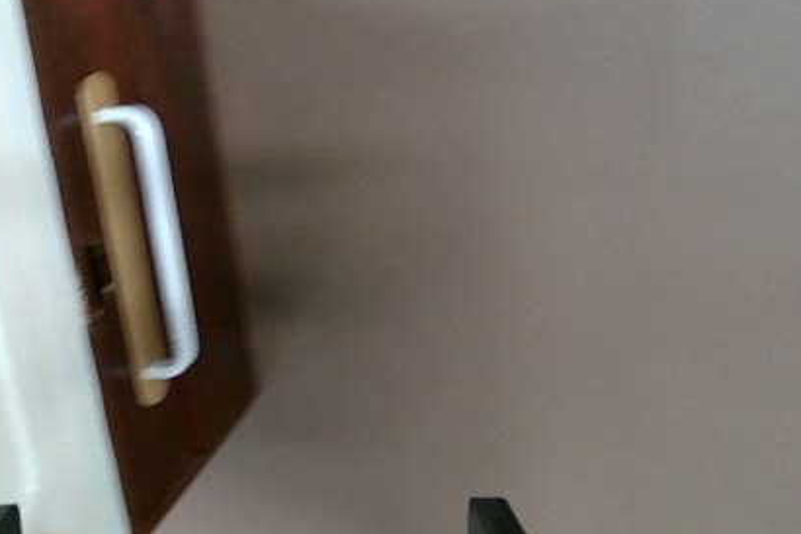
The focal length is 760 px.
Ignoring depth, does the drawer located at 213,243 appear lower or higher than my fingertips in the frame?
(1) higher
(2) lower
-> (1)
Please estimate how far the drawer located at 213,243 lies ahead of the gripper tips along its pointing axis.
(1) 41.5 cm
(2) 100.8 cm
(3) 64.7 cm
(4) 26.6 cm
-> (1)
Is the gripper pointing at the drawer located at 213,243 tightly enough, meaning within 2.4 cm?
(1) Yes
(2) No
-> (2)
